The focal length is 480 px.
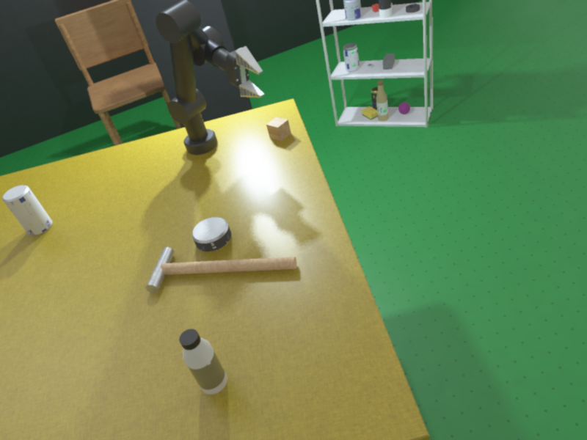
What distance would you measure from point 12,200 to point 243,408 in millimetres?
811

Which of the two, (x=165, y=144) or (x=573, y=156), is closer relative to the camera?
(x=165, y=144)

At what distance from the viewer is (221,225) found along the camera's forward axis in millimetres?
1067

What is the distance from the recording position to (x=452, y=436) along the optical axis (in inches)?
54.05

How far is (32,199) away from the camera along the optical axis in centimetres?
120.2

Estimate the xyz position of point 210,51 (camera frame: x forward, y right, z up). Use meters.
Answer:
(1.212, -0.212, 0.429)

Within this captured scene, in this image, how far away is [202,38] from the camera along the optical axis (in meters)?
1.21

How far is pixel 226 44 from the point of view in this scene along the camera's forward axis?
220.0 centimetres

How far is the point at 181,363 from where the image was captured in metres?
0.85

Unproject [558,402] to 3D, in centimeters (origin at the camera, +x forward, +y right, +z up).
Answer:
(138.6, 77.0, -53.3)

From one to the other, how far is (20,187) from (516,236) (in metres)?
1.73

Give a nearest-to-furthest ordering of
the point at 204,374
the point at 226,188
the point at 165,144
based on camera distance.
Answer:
the point at 204,374 → the point at 226,188 → the point at 165,144

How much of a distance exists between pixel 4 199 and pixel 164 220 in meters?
0.40

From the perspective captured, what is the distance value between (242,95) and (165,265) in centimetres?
48.3

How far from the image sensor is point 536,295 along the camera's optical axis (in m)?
1.67

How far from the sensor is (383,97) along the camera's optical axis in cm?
263.7

